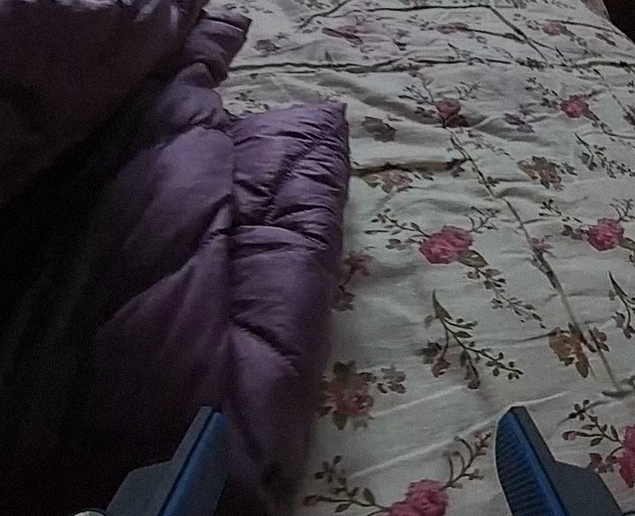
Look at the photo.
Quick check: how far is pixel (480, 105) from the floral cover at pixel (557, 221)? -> approximately 10.2 centimetres
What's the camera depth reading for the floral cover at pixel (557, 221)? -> approximately 25.6 centimetres
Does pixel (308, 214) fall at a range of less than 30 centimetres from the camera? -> yes
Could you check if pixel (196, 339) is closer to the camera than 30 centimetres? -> yes
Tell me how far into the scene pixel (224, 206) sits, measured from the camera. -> approximately 17.6 centimetres
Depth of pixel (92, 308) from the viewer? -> approximately 14.5 centimetres
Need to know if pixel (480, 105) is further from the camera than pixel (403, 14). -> no
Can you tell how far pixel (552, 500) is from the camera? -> approximately 8.1 centimetres
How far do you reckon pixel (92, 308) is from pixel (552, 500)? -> approximately 12.3 centimetres
